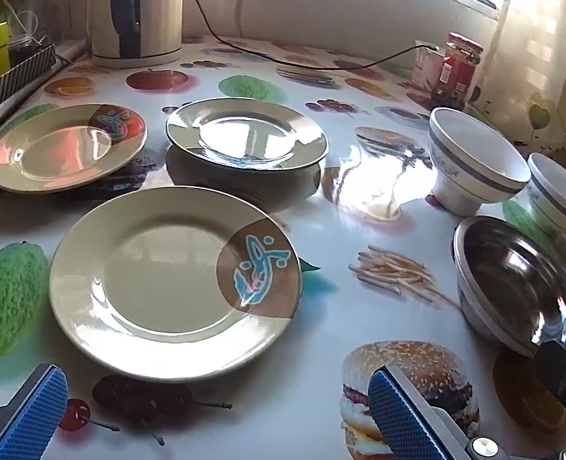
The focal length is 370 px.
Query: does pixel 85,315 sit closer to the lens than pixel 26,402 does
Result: no
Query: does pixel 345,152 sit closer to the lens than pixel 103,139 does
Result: no
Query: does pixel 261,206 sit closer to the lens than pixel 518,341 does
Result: no
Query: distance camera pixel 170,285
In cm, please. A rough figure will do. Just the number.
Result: 21
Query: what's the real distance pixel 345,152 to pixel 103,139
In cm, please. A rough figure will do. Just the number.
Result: 24
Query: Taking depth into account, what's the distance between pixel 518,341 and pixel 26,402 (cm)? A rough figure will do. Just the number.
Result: 24
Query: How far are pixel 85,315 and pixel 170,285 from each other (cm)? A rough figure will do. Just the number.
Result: 5
